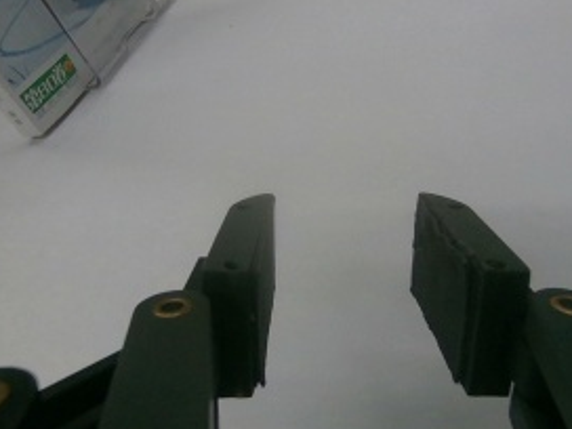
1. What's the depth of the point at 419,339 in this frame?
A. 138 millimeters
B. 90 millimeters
A. 138 millimeters
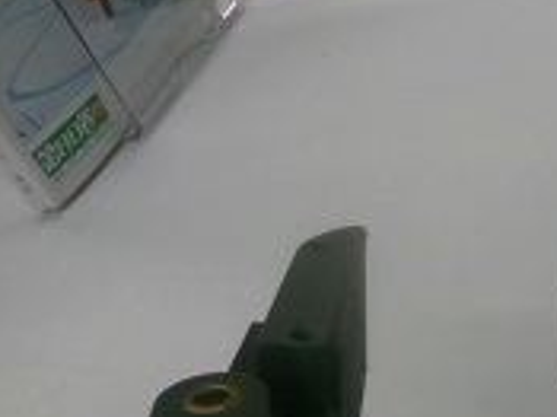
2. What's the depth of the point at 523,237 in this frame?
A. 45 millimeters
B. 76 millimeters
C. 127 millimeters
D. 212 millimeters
D. 212 millimeters
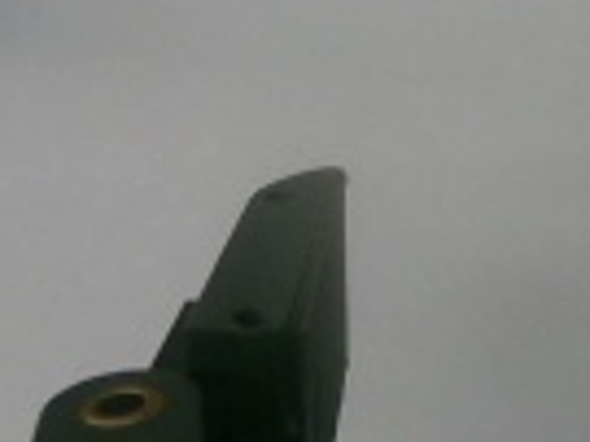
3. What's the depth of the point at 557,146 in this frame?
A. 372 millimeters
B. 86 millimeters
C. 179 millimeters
C. 179 millimeters
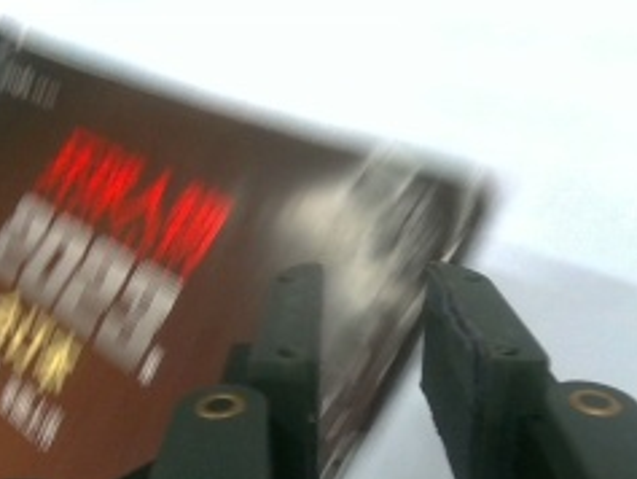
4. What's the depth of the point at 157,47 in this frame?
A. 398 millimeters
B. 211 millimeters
B. 211 millimeters
